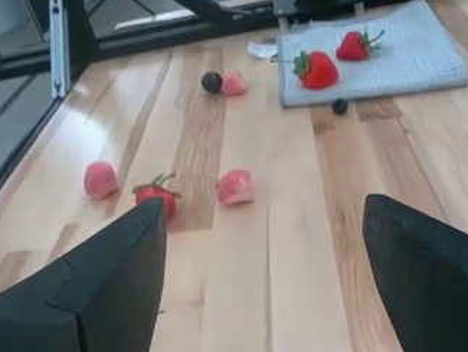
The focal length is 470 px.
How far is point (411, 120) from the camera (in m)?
0.415
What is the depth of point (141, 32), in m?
0.753
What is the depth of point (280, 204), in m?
0.364
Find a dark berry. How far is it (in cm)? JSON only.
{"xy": [212, 80], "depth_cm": 53.8}
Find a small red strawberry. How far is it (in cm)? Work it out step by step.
Location: (314, 67)
Edge pixels: (294, 70), (337, 70)
Apparent size = 337 - 294 = 43 px
True size ≈ 4.3 cm
Distance from the camera = focal length × true size / apparent size = 470 × 4.3 / 43 = 47.0 cm
